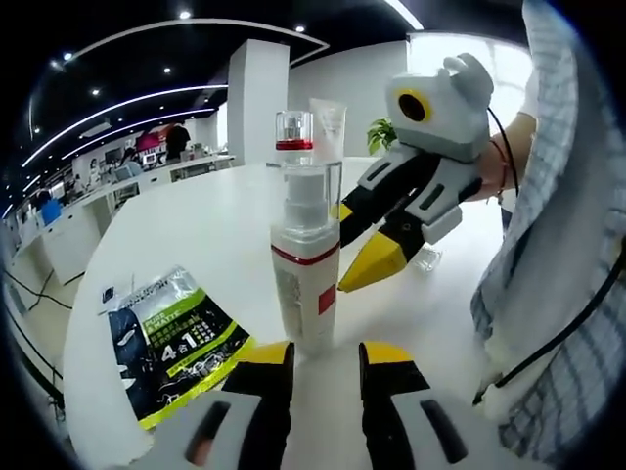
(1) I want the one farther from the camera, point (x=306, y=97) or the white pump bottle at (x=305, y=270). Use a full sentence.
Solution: Between point (x=306, y=97) and the white pump bottle at (x=305, y=270), the object deeper in the scene is point (x=306, y=97).
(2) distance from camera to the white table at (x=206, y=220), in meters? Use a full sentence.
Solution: The white table at (x=206, y=220) sits 0.335 m from the camera.
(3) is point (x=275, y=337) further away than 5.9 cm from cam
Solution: yes
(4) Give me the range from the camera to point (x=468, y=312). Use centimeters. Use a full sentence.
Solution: Looking through the camera, point (x=468, y=312) is about 16.1 cm away.
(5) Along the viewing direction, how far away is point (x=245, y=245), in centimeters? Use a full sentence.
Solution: Seen from the camera, point (x=245, y=245) lies at a depth of 26.3 cm.
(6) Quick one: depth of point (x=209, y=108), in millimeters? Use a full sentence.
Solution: The depth of point (x=209, y=108) is 3807 mm.
